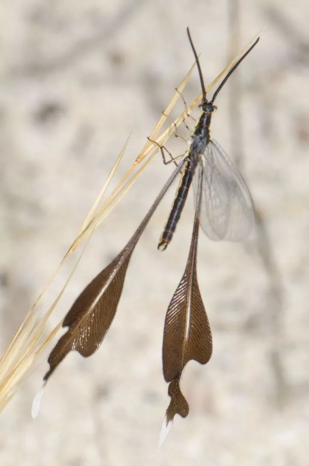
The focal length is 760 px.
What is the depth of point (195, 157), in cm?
12.1
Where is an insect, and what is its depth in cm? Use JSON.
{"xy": [186, 297], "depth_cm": 9.6}
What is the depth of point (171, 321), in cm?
9.5
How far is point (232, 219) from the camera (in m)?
0.12
